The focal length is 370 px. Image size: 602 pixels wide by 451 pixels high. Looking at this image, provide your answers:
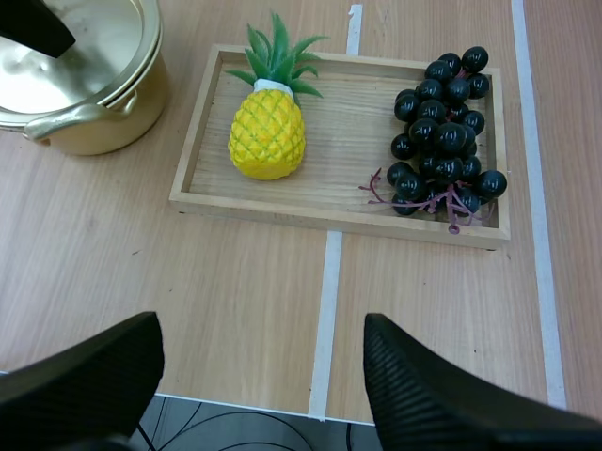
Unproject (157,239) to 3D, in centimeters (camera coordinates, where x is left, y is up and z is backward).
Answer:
(12.2, -0.8, -30.3)

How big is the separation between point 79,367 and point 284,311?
0.211m

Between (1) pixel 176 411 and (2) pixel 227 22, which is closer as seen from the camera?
(2) pixel 227 22

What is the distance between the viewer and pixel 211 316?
28.1cm

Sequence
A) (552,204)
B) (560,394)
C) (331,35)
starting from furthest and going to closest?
(331,35) > (552,204) > (560,394)

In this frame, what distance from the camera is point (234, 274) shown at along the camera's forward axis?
292mm

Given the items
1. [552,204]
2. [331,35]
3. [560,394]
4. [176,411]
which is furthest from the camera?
[176,411]

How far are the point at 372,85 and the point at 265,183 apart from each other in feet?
0.450

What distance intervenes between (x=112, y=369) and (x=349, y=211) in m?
0.231

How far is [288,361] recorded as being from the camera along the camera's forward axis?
269mm

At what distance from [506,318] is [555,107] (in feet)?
0.672

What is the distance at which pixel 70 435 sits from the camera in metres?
0.072

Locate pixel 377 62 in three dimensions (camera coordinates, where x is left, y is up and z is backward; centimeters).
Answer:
(-6.7, 15.0, -32.5)

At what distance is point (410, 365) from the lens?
76 millimetres

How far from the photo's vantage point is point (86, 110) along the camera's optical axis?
0.238 metres

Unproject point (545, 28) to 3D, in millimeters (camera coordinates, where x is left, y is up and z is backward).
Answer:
(-243, 202, -362)

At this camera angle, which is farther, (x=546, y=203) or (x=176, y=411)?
(x=176, y=411)

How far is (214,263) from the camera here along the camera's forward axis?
29.5 cm

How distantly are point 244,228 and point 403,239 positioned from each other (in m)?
0.131

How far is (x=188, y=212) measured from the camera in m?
0.310

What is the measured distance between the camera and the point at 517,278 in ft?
0.932

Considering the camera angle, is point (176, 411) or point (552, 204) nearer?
point (552, 204)

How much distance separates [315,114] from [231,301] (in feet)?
0.586
